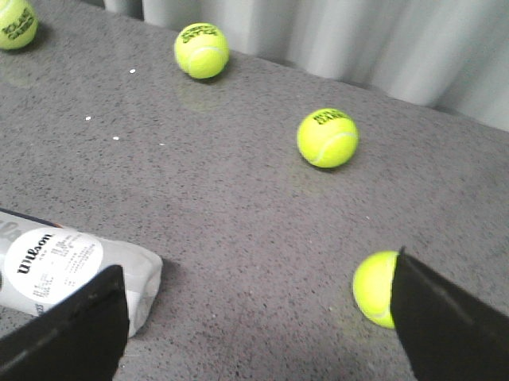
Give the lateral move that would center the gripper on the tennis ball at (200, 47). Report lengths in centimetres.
Left 6.8 cm
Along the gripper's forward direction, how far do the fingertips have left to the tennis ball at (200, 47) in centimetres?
40.7 cm
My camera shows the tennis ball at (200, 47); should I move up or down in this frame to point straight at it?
Up
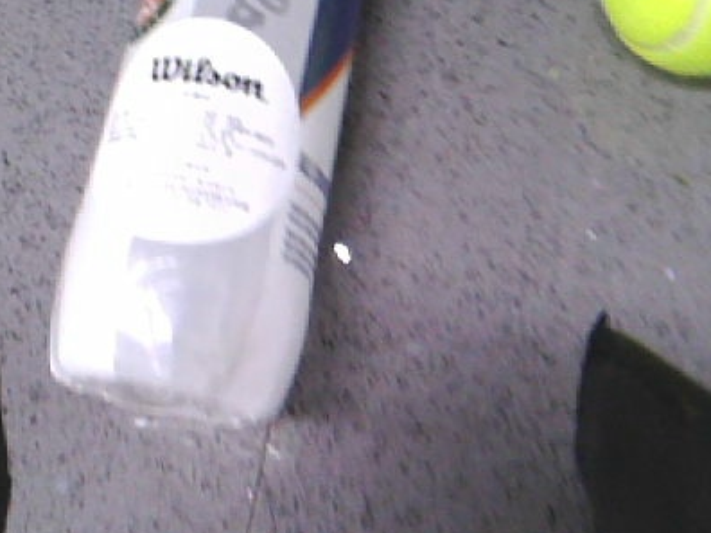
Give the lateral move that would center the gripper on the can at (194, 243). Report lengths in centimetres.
Left 2.5 cm
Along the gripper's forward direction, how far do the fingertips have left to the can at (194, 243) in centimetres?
11.7 cm
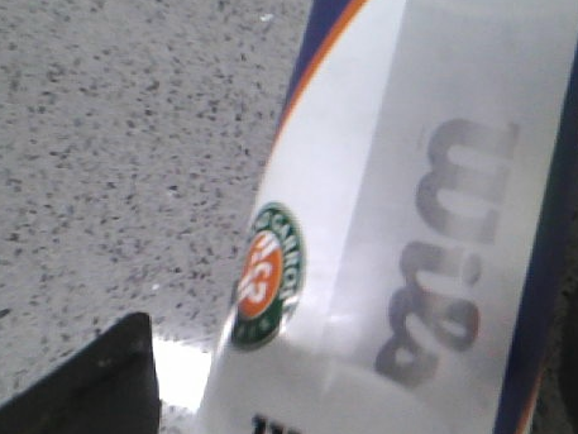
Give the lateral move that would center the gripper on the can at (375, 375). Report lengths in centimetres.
Right 0.2 cm
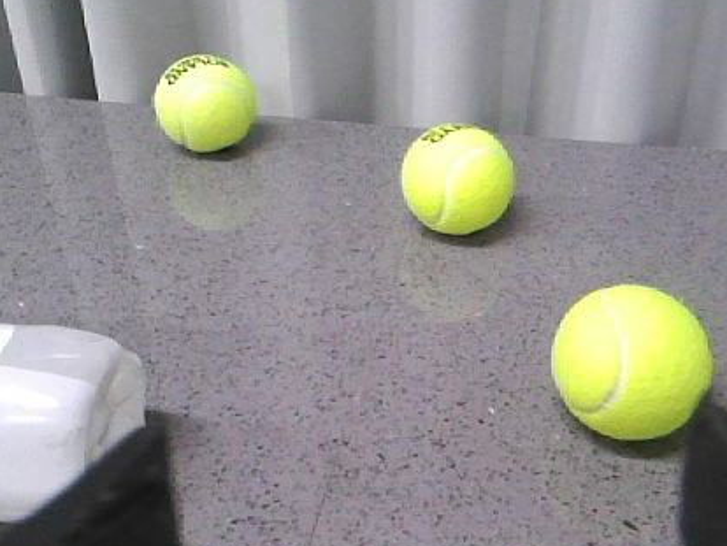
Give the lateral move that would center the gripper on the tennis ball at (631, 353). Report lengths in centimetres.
Right 8.5 cm
